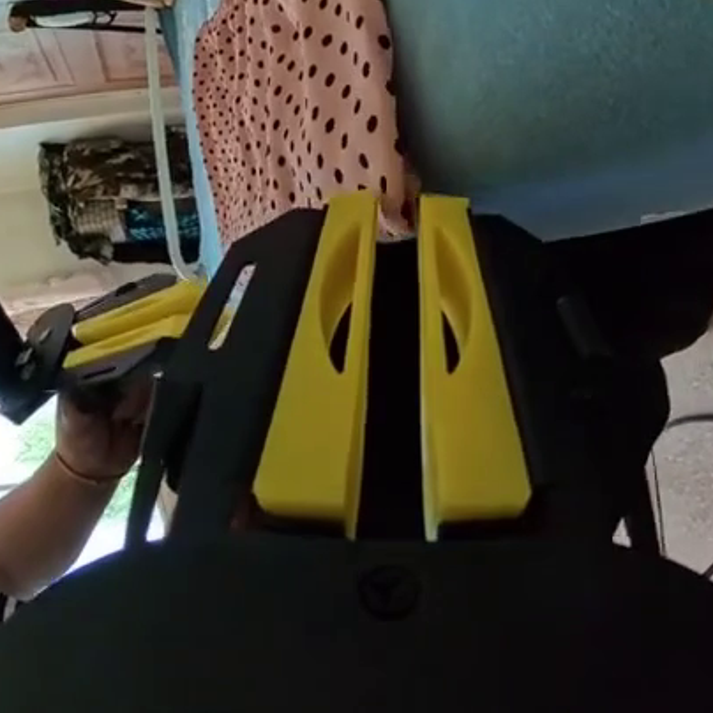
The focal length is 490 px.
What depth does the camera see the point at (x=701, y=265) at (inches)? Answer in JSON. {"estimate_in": 14.8}
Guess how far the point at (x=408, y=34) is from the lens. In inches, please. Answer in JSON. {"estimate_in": 6.6}
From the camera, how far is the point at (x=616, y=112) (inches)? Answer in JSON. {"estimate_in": 4.2}
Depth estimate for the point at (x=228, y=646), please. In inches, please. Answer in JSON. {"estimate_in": 2.0}
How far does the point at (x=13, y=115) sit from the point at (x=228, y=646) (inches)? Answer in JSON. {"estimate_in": 114.7}
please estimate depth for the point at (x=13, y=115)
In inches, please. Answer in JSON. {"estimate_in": 79.3}
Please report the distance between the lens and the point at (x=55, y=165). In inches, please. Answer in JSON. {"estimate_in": 93.9}
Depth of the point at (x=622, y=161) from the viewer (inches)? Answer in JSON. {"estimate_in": 4.7}
